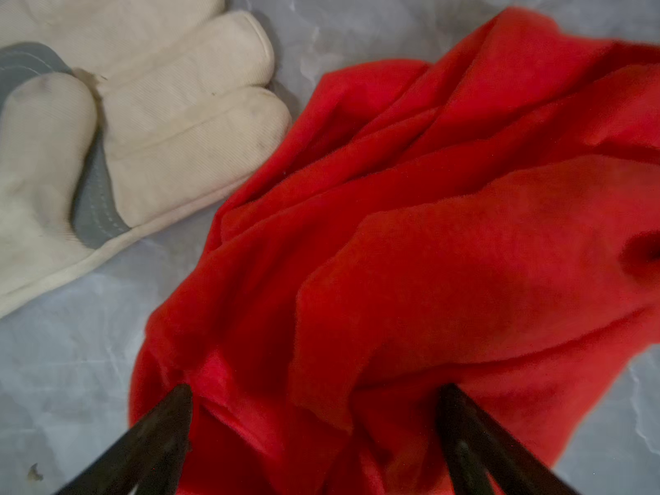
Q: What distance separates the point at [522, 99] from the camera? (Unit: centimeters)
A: 10.9 cm
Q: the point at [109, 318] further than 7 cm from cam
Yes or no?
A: yes
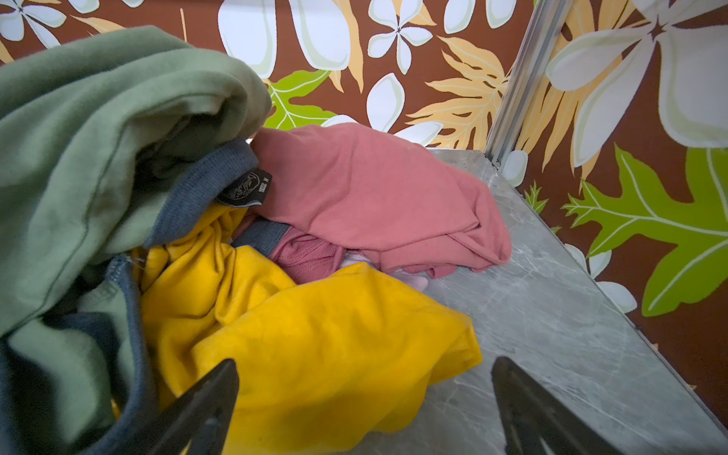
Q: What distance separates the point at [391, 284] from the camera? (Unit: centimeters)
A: 18.2 cm
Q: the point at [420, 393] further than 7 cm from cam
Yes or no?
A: yes
